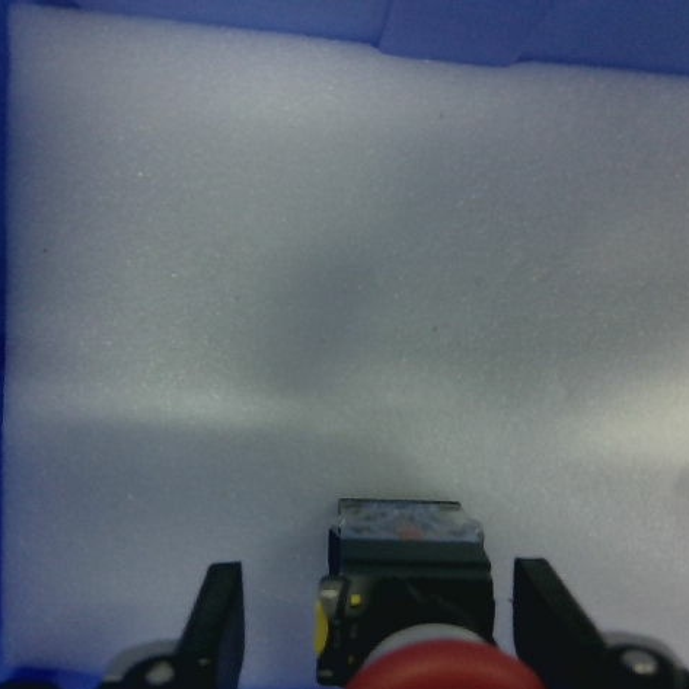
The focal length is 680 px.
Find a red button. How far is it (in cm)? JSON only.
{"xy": [431, 669], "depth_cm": 11.8}
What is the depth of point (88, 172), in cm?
17.4
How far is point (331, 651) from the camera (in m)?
0.149
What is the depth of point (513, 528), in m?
0.188
